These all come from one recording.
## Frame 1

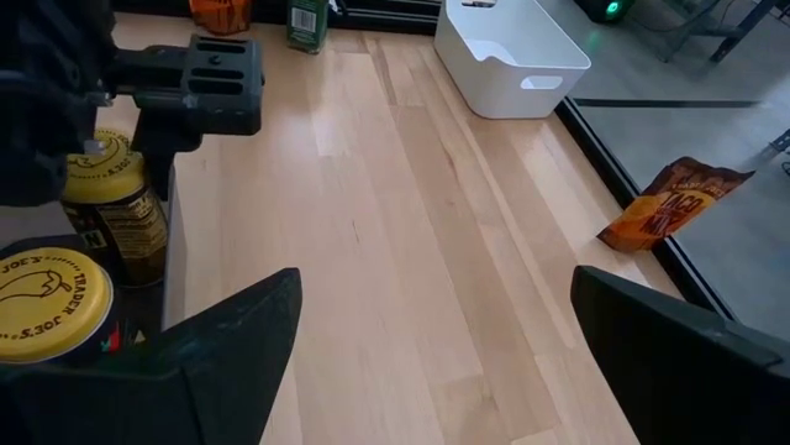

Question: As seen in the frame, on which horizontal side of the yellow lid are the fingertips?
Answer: Right.

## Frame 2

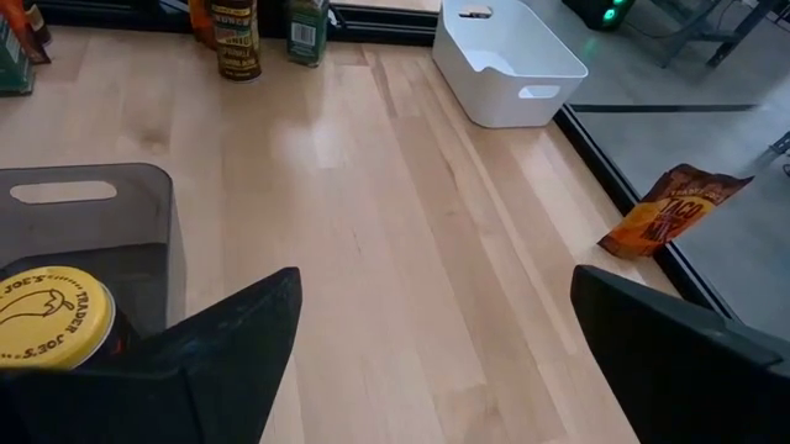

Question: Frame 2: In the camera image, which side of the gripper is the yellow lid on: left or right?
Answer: Left.

